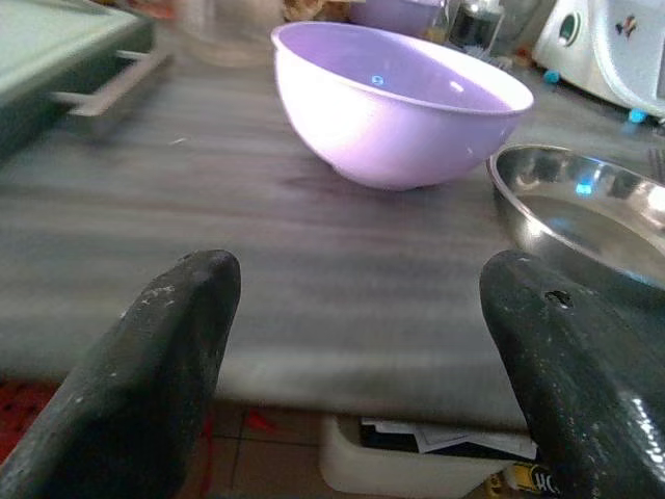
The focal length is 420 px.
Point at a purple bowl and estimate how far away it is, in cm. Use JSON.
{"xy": [395, 115], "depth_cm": 18.3}
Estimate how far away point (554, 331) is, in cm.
6.9
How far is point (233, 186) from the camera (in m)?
0.21
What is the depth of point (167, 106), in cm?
26.6
